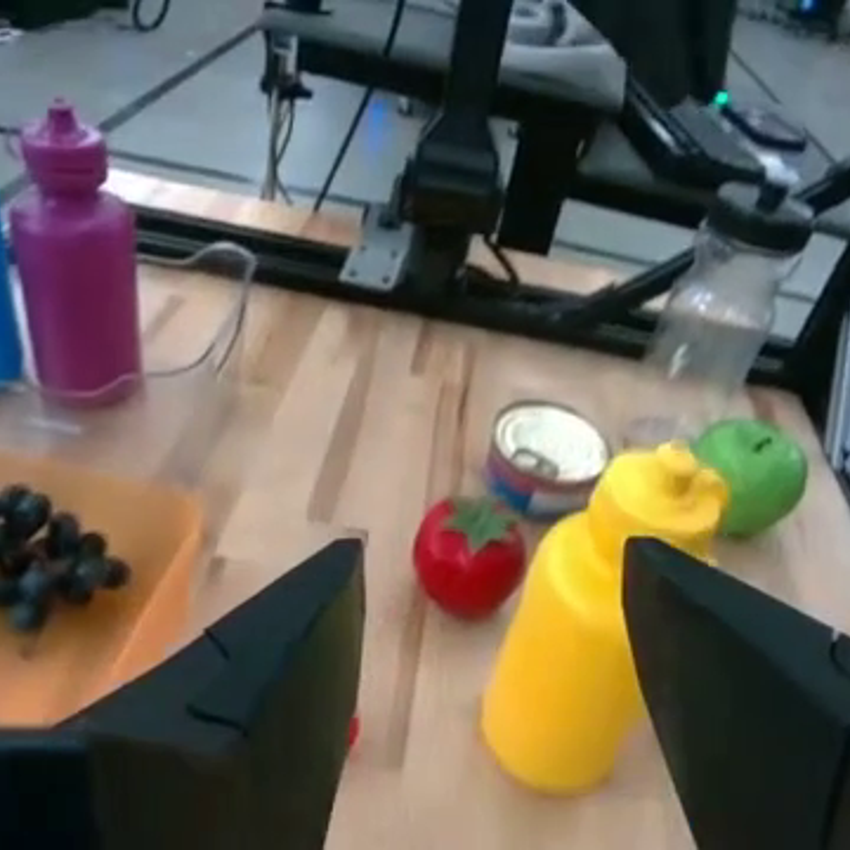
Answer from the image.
Question: If the red tomato located at (468, 541) and the purple bottle located at (72, 220) were both pushed rightward across the camera's view, which of the purple bottle located at (72, 220) or the red tomato located at (468, 541) would be in the lead?
Answer: the red tomato

Question: If one person said the red tomato located at (468, 541) is left of the purple bottle located at (72, 220) and another said the purple bottle located at (72, 220) is left of the red tomato located at (468, 541), which claim would be wrong, the first claim or the second claim?
Answer: the first claim

